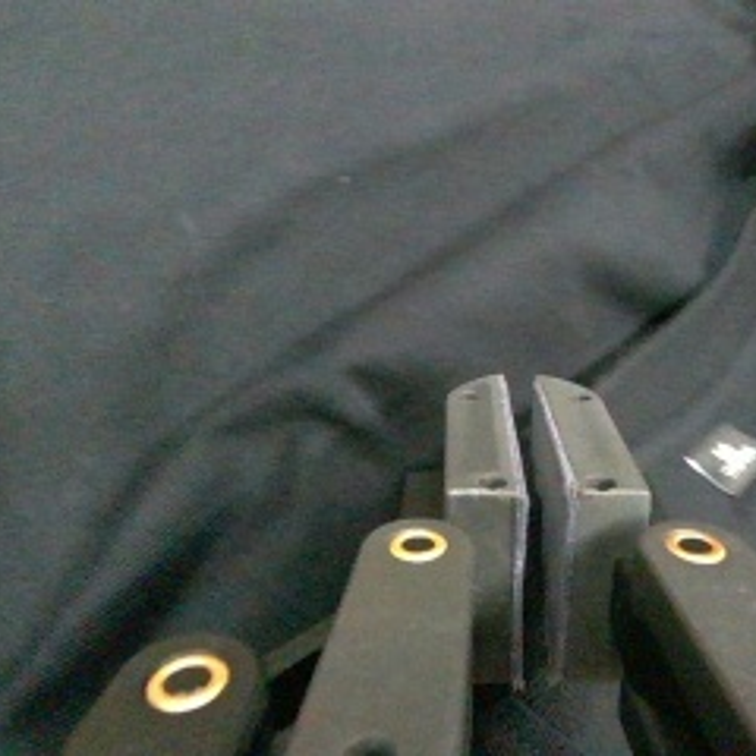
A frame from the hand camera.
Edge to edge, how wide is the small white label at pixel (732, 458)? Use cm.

1.6 cm

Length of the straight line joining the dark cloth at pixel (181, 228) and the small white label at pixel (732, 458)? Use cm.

14.6 cm

